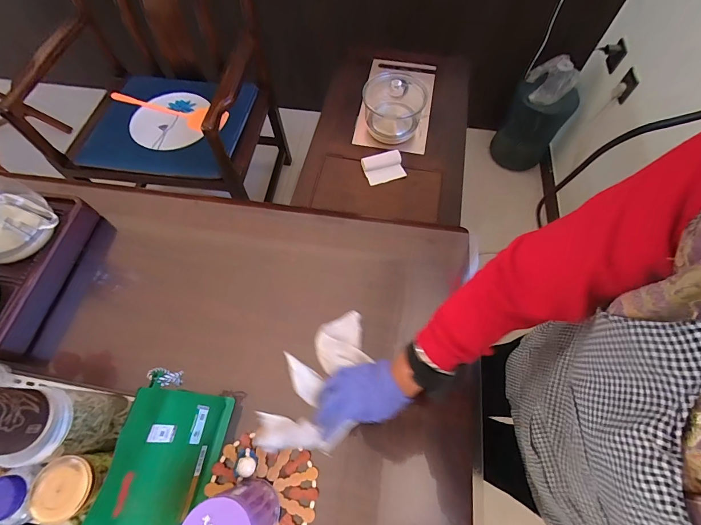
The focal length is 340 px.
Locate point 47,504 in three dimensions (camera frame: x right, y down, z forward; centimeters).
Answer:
(-34.6, 27.6, 38.9)

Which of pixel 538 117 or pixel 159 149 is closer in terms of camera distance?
pixel 159 149

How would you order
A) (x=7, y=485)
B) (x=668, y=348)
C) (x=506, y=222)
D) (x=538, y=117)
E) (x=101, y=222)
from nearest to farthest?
(x=668, y=348) < (x=7, y=485) < (x=101, y=222) < (x=538, y=117) < (x=506, y=222)

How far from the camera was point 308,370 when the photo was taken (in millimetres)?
563

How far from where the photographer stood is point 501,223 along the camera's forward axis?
1.950m

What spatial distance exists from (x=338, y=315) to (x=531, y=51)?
1.857m

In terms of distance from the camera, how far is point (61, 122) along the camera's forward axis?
171.1 cm

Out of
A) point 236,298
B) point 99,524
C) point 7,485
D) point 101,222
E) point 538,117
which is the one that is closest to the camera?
point 99,524

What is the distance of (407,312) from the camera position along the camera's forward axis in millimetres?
647

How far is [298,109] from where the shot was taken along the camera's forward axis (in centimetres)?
185.5

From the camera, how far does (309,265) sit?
2.222 ft

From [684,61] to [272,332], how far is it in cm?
161.5

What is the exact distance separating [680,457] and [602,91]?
1583 millimetres

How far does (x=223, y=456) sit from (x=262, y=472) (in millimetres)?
65

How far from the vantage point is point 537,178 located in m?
1.729

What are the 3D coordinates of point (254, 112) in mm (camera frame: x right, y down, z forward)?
(-371, -582, 1321)

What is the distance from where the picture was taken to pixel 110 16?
1123 mm

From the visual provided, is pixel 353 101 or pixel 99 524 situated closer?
pixel 99 524

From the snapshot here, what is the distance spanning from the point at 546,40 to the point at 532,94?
378 millimetres

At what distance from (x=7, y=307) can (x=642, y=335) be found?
85.0 cm

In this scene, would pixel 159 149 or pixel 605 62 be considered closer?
pixel 159 149

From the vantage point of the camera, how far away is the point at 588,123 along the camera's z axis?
1.354 metres

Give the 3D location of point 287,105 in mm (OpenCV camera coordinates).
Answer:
(-349, -874, 1897)
